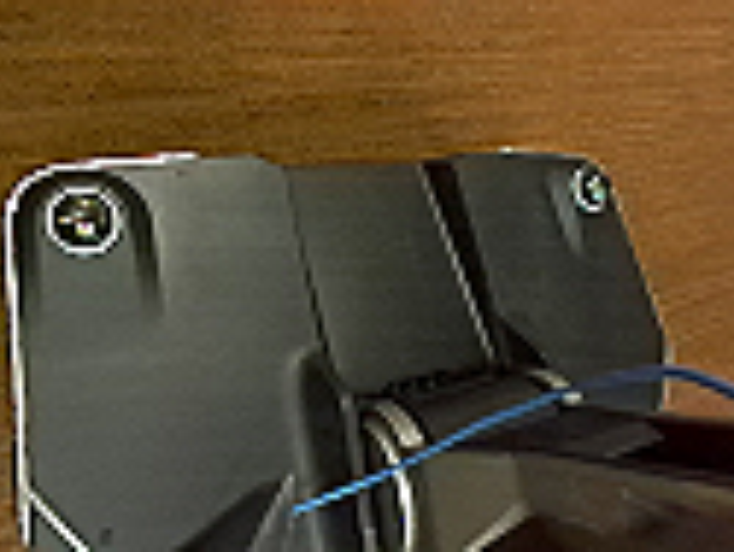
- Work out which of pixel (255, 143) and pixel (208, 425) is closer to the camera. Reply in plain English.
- When pixel (255, 143) and pixel (208, 425) are compared by distance to the camera, the closer is pixel (208, 425).
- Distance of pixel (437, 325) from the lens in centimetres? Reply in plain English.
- Pixel (437, 325) has a depth from the camera of 54.7 cm.
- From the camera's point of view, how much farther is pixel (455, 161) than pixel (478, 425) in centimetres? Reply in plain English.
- Measured from the camera, pixel (455, 161) sits behind pixel (478, 425) by 24.5 cm.
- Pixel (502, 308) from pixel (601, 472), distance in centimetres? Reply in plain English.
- The direct distance between pixel (502, 308) and pixel (601, 472) works out to 30.3 cm.
